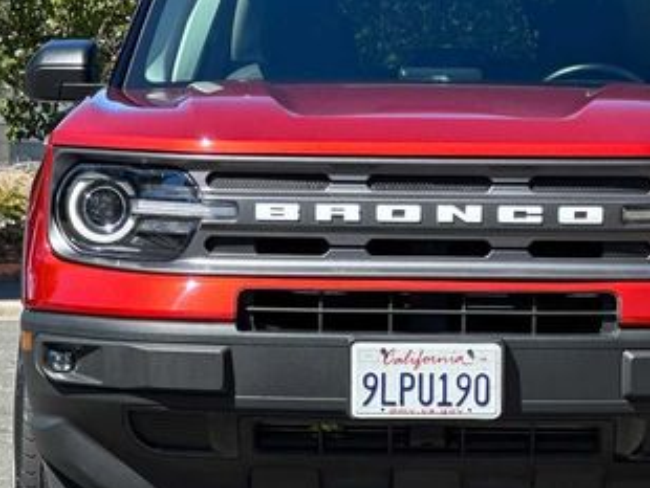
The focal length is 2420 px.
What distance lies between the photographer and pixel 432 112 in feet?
21.5

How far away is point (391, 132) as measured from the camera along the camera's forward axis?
6.37 m

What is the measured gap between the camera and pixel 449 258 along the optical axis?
20.6 ft

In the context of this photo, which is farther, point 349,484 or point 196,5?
point 196,5

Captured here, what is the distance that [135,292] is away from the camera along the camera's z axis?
6.38 m

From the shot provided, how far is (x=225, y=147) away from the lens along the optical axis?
6.35m

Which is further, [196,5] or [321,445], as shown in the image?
[196,5]

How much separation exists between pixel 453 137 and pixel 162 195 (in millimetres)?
789

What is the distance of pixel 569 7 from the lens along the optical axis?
7.71 m

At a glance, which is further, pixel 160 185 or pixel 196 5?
pixel 196 5

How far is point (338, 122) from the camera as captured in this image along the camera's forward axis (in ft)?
21.1

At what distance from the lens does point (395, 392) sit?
6.17 meters

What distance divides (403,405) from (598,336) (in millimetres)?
540

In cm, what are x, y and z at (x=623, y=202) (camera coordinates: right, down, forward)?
(78, -11, 631)

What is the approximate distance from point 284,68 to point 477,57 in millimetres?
603

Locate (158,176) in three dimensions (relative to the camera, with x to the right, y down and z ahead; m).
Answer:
(-0.44, -0.18, 6.45)

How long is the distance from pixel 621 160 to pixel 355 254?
29.1 inches

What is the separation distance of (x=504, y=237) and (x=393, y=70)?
4.30 feet

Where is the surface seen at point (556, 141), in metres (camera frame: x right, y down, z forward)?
(0.61, -0.27, 6.33)

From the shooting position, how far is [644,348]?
20.3ft

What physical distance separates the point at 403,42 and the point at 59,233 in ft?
5.16
